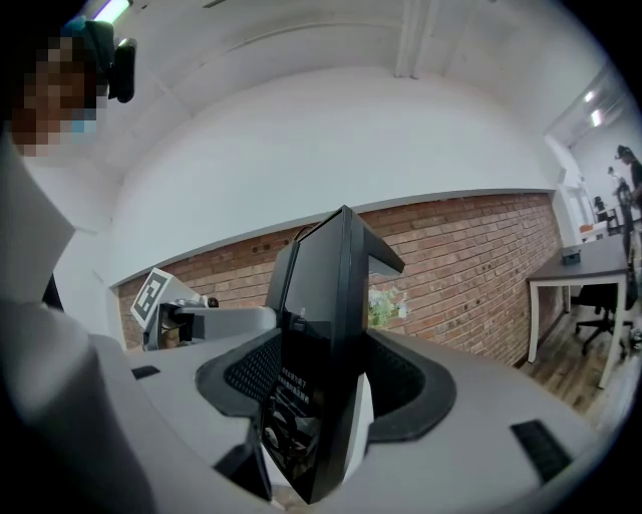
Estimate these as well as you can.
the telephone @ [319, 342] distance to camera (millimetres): 97
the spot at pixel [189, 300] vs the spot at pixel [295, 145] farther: spot at pixel [295, 145]
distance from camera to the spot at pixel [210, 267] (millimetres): 853
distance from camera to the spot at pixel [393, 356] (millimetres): 70
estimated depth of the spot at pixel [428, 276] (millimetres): 714
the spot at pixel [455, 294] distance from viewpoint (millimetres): 680
